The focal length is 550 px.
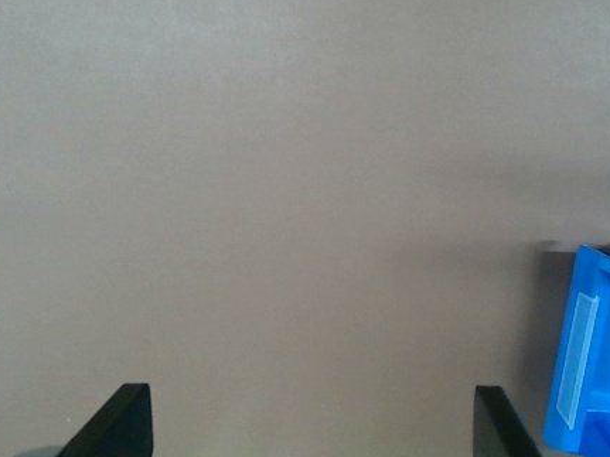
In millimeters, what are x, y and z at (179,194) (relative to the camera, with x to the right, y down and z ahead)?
(-139, -38, 623)

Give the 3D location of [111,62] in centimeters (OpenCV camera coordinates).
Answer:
(-20.5, -17.6, 59.3)

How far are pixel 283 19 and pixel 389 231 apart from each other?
0.251 m

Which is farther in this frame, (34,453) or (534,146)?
(34,453)

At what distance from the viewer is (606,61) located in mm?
531

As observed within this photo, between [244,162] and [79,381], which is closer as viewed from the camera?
[244,162]

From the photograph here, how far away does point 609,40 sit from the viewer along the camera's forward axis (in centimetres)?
52.6

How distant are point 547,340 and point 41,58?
641 mm

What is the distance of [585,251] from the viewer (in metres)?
0.568

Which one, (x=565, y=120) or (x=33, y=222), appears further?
(x=33, y=222)

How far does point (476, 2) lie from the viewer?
1.747 ft

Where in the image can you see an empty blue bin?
[576, 357]

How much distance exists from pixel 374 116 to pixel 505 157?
147 millimetres

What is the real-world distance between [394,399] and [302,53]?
414 millimetres

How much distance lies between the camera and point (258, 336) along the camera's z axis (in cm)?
65.7

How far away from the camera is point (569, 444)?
0.586 metres

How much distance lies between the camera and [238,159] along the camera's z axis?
604mm

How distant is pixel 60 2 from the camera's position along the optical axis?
1.913 ft
